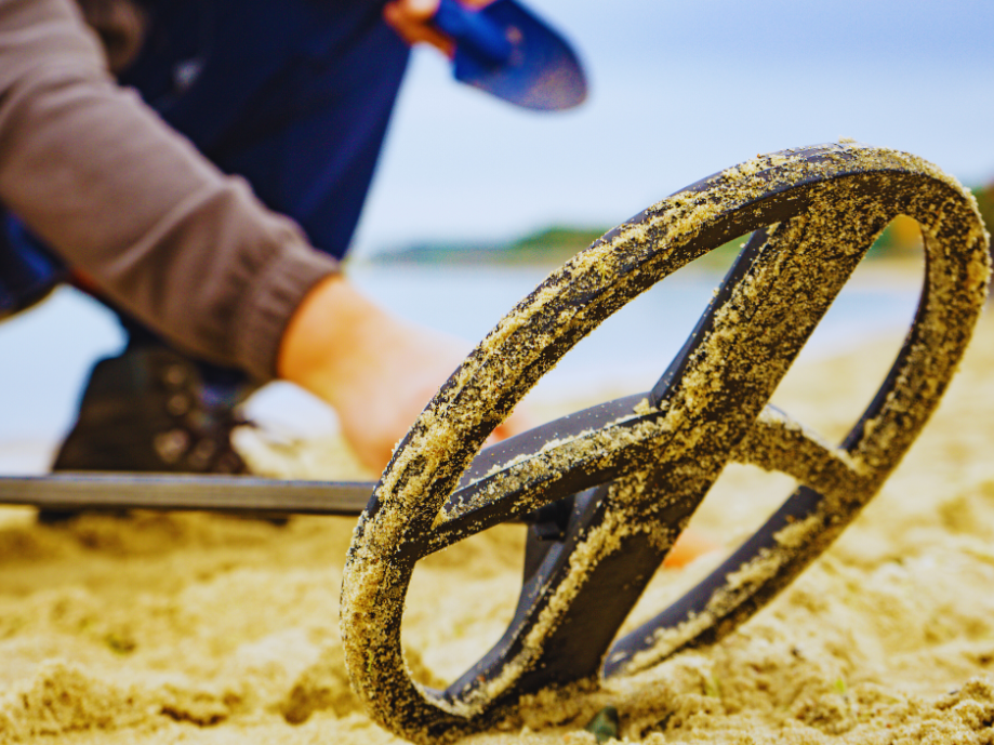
Length of the sand-covered detector coil at (658,433)? Use a full sentence.
Taking its longest dimension, the sand-covered detector coil at (658,433) measures about 0.287 meters.

closer to camera: the sand-covered detector coil at (658,433) or the hiking boot at (149,420)? Use a full sentence.
Weighing the sand-covered detector coil at (658,433) against the hiking boot at (149,420) for camera distance, the nearer is the sand-covered detector coil.

Grasp planning: width of the hiking boot at (149,420)? Use a full sentence.
The hiking boot at (149,420) measures 0.099 meters across.

